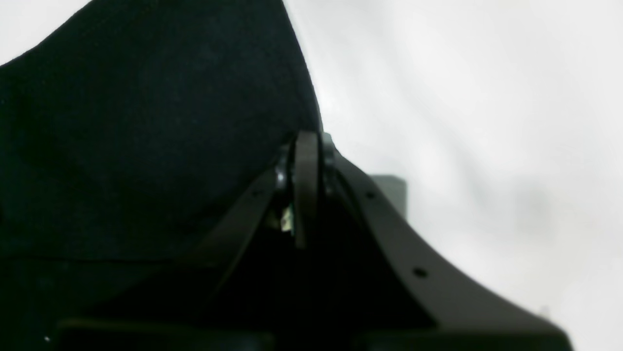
Q: Compute the depth of the spot at pixel 422,28 in camera coordinates.
A: Approx. 16.6 cm
Q: Measure the spot at pixel 437,301 to the spot at pixel 256,206, straight line.
A: Approx. 5.3 cm
Q: depth of the spot at pixel 256,206
A: Approx. 8.1 cm
Q: How far does the camera sit from the spot at pixel 225,261?
A: Approx. 6.1 cm
